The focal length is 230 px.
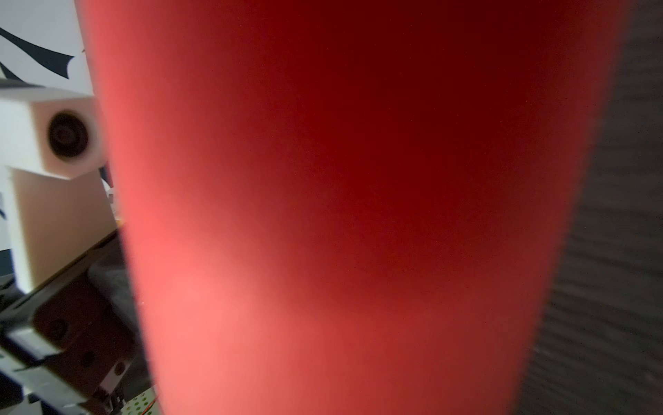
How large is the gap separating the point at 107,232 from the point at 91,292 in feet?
0.132

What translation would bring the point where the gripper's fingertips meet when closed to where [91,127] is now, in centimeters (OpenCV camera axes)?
(-10.6, -8.6, 1.2)

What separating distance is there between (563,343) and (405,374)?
0.041 meters

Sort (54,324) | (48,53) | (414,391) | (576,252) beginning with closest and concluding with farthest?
1. (576,252)
2. (414,391)
3. (54,324)
4. (48,53)

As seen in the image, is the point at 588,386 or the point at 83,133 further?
the point at 83,133

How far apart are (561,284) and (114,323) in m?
0.177

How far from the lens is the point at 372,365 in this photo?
0.072 meters

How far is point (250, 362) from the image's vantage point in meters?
0.074

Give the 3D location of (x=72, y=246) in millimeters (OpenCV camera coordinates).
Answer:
(-126, 18, 119)

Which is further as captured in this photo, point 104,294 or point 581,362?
point 104,294

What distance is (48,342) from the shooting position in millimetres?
91

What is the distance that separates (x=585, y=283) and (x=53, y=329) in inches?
6.96

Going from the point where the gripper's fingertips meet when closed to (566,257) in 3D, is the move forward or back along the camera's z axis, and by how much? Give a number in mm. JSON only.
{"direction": "back", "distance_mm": 41}

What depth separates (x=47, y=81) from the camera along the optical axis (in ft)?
1.473

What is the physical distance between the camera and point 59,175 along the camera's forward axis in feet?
0.322

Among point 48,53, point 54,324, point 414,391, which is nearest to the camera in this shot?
point 414,391

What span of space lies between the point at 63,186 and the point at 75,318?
2.25 inches

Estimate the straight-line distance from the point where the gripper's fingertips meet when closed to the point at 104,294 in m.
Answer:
0.106

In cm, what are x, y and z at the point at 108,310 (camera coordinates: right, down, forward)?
(-10.5, 4.7, 11.5)

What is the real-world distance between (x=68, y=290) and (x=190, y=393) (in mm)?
70

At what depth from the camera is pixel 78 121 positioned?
102 millimetres

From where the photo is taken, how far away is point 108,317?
0.115m

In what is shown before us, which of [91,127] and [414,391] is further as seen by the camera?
[91,127]

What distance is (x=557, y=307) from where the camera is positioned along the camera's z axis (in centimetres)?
5.6

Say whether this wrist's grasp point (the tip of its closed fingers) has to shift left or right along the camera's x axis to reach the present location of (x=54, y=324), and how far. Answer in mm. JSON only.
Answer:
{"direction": "left", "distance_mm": 110}

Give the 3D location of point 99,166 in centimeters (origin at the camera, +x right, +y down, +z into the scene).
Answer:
(-10.8, -2.0, 11.4)

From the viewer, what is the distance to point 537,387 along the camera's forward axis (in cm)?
6.2
